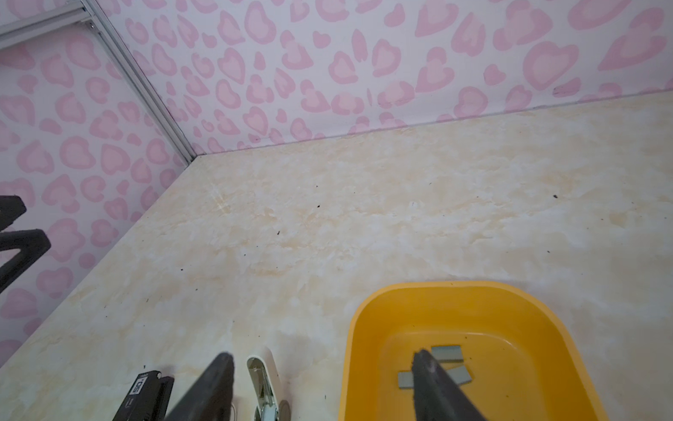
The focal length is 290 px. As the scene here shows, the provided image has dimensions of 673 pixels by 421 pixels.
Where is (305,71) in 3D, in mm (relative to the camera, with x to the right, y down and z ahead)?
(-69, -283, 612)

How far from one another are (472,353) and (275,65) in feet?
1.990

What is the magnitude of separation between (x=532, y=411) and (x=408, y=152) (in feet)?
1.259

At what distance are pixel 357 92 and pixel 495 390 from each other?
1.738 ft

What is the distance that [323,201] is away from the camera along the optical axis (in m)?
0.509

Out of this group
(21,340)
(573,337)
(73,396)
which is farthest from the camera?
(21,340)

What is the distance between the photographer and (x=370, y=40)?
539 millimetres

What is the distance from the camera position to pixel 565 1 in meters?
0.437

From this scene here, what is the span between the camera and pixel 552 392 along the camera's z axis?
0.761ft

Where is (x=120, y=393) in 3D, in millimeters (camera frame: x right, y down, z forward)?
(-283, 223, 361)

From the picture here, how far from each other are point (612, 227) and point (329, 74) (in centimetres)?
50.8

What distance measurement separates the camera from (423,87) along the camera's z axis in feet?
1.870

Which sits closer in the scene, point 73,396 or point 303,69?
point 73,396

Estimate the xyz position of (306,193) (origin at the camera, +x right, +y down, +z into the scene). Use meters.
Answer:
(-0.058, -0.031, 0.541)

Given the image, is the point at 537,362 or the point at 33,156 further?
the point at 33,156

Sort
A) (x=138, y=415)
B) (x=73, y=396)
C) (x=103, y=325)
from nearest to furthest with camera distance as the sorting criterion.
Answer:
(x=138, y=415)
(x=73, y=396)
(x=103, y=325)

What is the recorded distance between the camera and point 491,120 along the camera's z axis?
0.524 metres

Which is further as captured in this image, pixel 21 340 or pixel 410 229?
pixel 21 340

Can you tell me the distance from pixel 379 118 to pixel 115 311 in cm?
61.2

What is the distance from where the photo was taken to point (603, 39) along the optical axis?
1.490 feet

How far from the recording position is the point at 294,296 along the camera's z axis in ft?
1.278

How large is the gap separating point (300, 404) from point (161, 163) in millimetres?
774

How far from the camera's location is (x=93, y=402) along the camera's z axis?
14.29 inches
